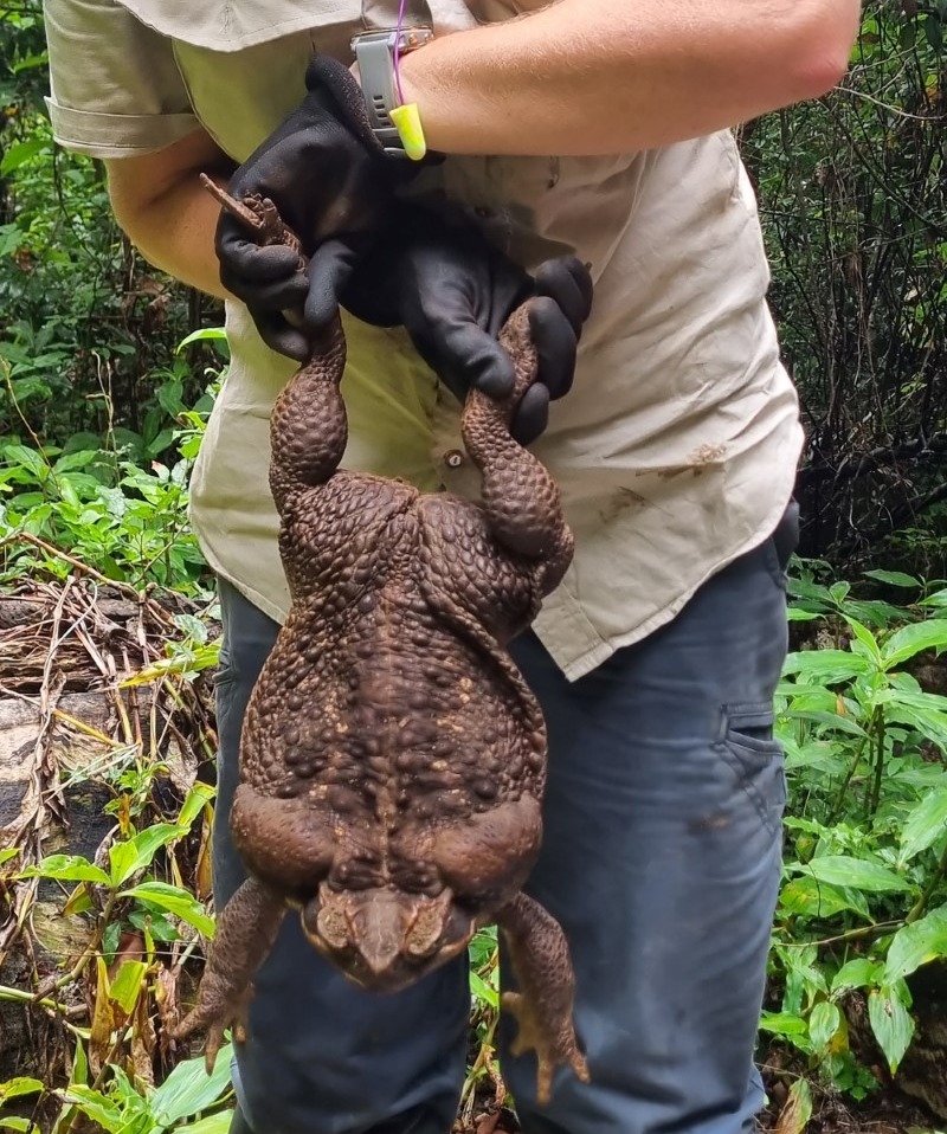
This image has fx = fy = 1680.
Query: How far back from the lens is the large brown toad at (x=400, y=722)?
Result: The camera is 0.802 m from the large brown toad at (x=400, y=722).
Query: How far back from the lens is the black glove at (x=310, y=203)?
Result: The camera is 0.905 m from the black glove at (x=310, y=203).
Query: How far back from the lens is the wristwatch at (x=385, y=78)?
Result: The camera is 0.879 m from the wristwatch at (x=385, y=78).
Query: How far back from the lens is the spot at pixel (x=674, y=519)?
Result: The camera is 1.025 m from the spot at pixel (x=674, y=519).
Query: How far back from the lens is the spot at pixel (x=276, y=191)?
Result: The camera is 0.888 m from the spot at pixel (x=276, y=191).
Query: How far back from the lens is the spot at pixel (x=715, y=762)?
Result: The camera is 1.029 m from the spot at pixel (x=715, y=762).
